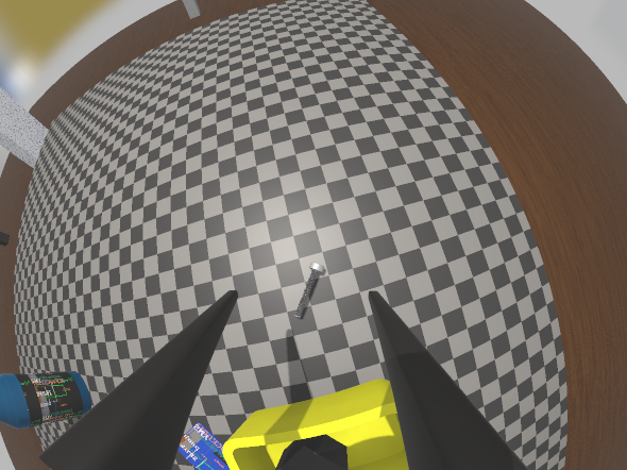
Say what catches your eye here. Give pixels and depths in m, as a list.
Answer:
- bolt (308,286): 0.194 m
- cube (312,462): 0.125 m
- bin (322,416): 0.133 m
- card (206,455): 0.161 m

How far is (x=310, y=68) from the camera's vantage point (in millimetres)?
280

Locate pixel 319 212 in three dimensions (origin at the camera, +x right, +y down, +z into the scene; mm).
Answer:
(5, -20, 220)

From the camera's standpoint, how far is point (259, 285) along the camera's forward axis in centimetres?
20.6

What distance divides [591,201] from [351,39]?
1.649 metres

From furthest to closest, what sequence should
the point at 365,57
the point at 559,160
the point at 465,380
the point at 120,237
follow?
1. the point at 559,160
2. the point at 365,57
3. the point at 120,237
4. the point at 465,380

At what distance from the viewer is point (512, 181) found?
2.962 feet

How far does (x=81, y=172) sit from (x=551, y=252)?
61.05 inches

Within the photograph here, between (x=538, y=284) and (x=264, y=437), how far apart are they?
271 millimetres

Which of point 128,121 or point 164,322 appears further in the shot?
point 128,121

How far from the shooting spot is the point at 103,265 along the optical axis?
0.747ft

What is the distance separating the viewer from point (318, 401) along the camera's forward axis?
0.165m

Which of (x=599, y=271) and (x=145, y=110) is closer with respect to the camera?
(x=145, y=110)

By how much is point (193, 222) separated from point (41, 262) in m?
0.339

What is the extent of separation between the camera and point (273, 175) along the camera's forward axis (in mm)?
235

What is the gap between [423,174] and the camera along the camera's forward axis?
0.222 metres

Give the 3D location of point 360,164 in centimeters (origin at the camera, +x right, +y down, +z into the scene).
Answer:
(4.5, -6.7, 23.0)

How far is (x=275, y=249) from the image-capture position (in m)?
0.214
